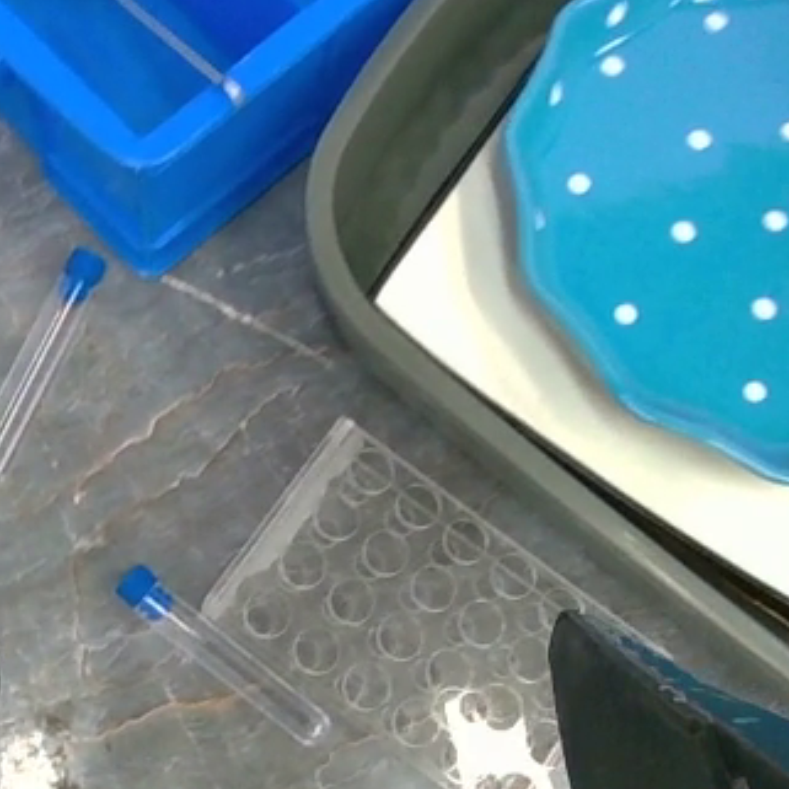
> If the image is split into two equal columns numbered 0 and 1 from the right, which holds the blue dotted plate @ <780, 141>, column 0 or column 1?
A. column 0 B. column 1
A
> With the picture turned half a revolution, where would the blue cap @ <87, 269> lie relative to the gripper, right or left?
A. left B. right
B
